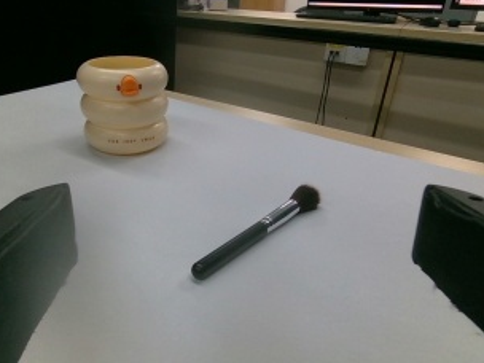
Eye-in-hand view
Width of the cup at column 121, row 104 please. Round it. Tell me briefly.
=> 4 inches
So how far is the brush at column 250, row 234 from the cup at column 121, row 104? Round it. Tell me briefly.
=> I get 8 inches.
